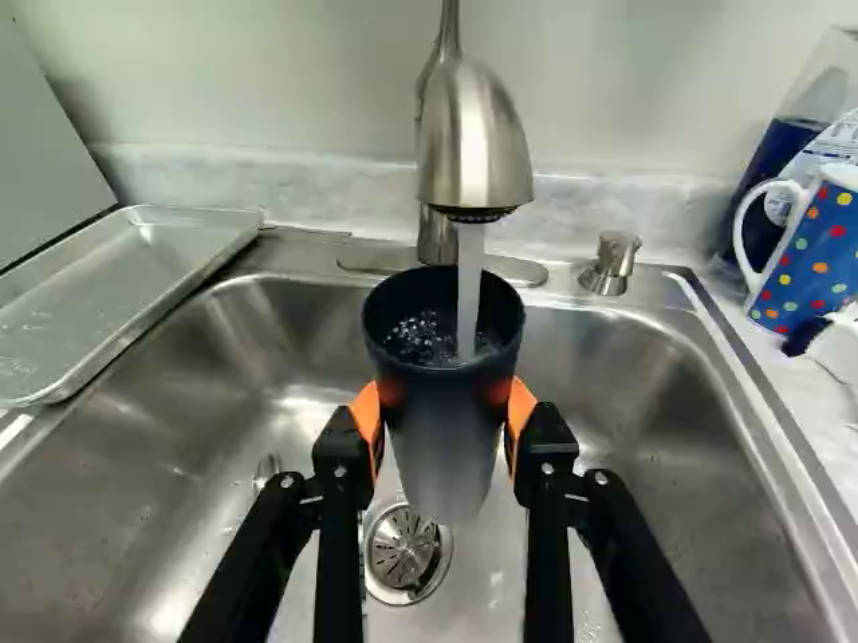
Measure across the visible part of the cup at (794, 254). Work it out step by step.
Physical span ≈ 13.5 cm
Edges: (794, 181), (794, 328)
Span in the image = 328 − 181 = 147 px
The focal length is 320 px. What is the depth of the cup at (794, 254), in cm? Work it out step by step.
Depth = focal length × physical span / span in the image = 320 × 13.5 / 147 = 29.4 cm
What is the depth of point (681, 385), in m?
0.311
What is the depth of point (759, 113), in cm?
33.3
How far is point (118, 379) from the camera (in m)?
0.286
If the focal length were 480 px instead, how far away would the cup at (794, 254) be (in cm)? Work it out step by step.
Depth = focal length × physical span / span in the image = 480 × 13.5 / 147 = 44.1 cm
